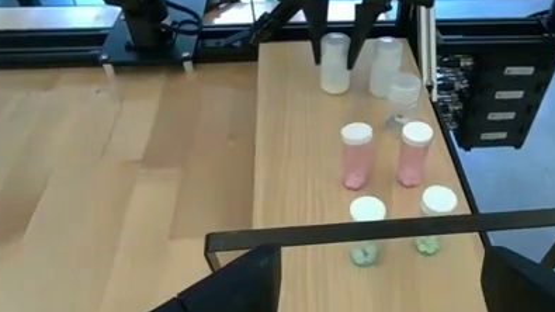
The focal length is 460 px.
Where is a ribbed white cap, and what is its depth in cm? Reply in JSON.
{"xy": [368, 207], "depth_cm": 34.0}
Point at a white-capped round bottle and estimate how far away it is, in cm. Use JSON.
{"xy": [336, 42], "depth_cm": 49.4}
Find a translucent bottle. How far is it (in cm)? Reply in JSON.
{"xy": [440, 198], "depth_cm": 34.6}
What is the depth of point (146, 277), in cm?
41.8
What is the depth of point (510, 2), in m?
2.60
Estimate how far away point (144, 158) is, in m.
0.52
